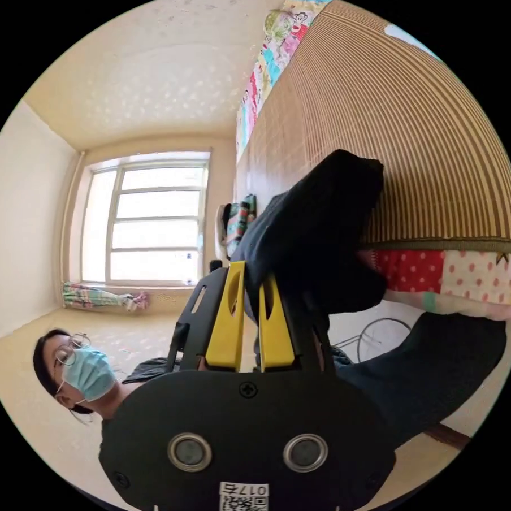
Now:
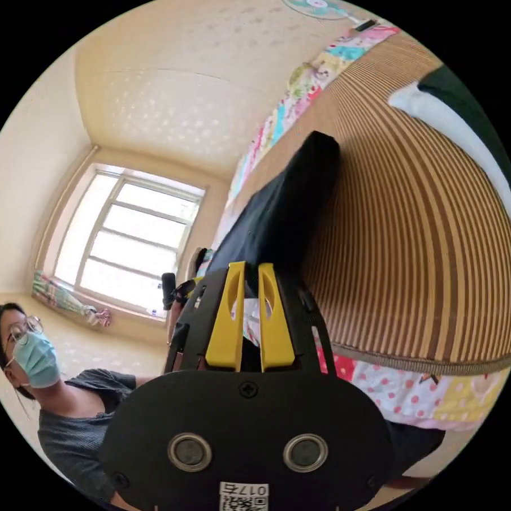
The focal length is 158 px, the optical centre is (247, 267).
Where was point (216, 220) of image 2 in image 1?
[229, 177]
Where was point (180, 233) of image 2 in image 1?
[196, 200]
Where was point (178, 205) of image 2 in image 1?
[186, 174]
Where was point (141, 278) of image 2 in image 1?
[168, 254]
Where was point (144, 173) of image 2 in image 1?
[141, 156]
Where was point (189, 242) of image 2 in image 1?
[207, 205]
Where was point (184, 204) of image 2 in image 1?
[192, 172]
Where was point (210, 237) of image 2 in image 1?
[229, 193]
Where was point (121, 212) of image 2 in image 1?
[130, 199]
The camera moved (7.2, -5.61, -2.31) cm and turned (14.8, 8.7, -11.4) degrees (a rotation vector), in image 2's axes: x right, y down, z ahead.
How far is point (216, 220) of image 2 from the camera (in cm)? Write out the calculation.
Same point in image 1: (229, 177)
Lens distortion: too large to triangulate
Estimated depth ≈ 197.1 cm
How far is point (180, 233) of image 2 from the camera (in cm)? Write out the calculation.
Same point in image 1: (196, 200)
Lens distortion: too large to triangulate
Estimated depth ≈ 201.2 cm
